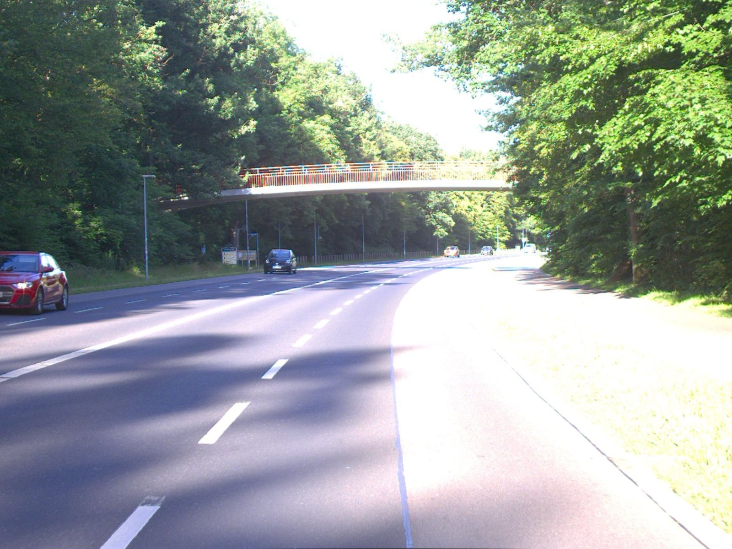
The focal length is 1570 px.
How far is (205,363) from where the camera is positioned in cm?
2016

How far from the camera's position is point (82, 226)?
79.2 metres

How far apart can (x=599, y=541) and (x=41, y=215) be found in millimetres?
62297

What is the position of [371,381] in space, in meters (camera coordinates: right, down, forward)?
(0.06, 1.21, 17.87)

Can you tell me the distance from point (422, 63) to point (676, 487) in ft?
205

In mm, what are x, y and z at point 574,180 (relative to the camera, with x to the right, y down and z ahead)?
(7564, -3385, 56828)

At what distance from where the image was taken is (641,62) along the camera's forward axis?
33651 millimetres

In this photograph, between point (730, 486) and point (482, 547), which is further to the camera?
point (730, 486)

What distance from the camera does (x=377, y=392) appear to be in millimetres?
16677

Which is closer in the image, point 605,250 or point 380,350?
point 380,350

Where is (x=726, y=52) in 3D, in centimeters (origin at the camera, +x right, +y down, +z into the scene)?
(848, -518, 3678)

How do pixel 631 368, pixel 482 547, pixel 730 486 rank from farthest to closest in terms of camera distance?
1. pixel 631 368
2. pixel 730 486
3. pixel 482 547

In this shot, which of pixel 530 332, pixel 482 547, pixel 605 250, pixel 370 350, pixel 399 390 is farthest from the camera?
pixel 605 250

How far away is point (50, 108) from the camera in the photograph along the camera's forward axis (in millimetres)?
56631

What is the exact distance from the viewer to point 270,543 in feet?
26.8

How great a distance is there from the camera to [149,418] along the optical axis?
14.0 m

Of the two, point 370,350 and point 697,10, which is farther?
point 697,10

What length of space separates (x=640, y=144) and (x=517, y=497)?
24.4 metres

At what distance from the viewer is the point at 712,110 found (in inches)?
1115

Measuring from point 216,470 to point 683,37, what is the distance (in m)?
27.4

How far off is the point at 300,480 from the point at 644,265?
48.0 meters

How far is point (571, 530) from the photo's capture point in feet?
28.6

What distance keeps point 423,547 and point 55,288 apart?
1130 inches
